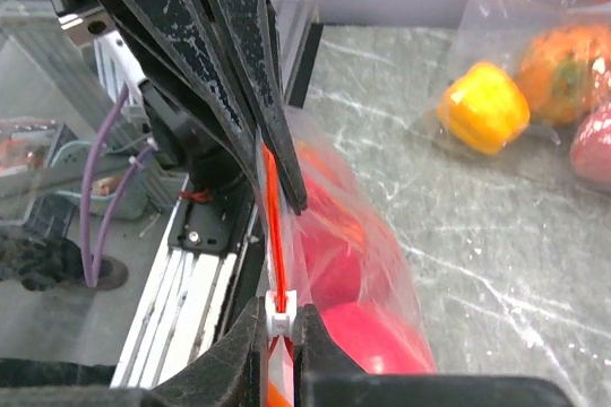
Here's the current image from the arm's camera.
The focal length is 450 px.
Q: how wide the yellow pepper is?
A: 80 mm
